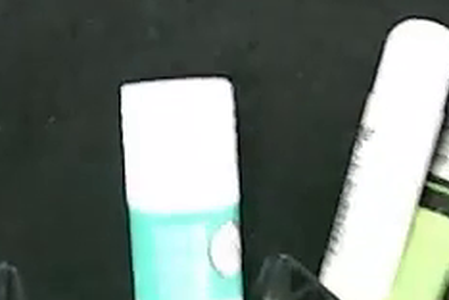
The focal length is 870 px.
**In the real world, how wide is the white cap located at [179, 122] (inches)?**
0.8 inches

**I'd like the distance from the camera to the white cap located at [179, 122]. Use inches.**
5.8 inches

